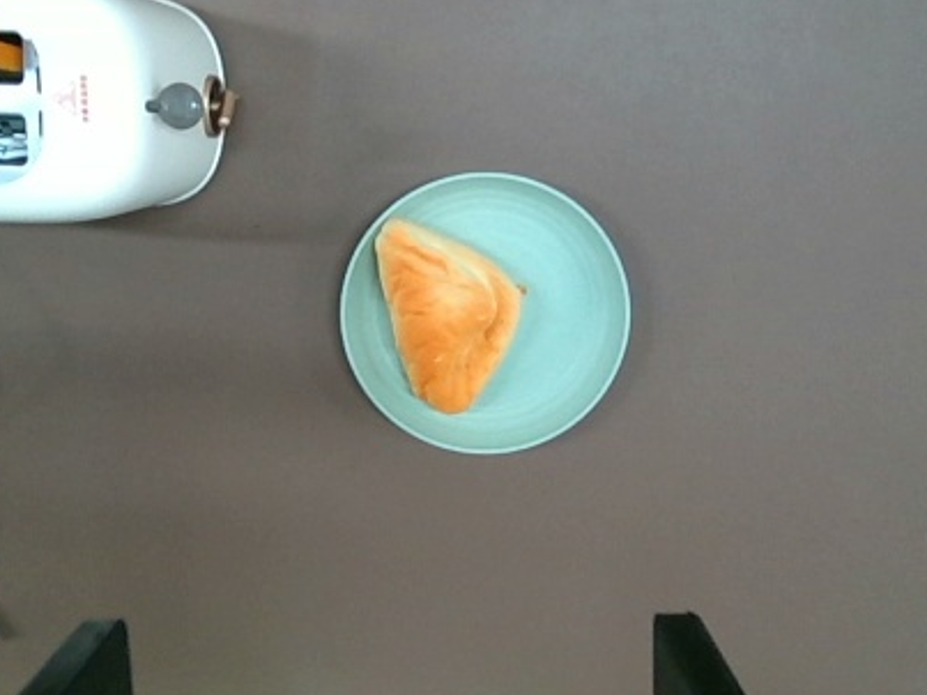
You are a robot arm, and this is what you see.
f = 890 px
Straight-line range from the fingertips to the triangular pastry at (454, 302): 43.3 centimetres.
